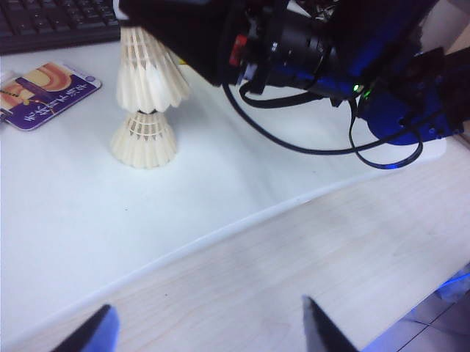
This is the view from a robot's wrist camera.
Input: If air were blown at the tag located at x=38, y=95 from the outside inward toward the photo's middle, which way would the tag located at x=38, y=95 be pushed, left or right?
[A] right
[B] left
Output: [A]
Input: To centre the tag located at x=38, y=95 by extending the frame, which side should I extend, right or left?
[A] left
[B] right
Output: [A]
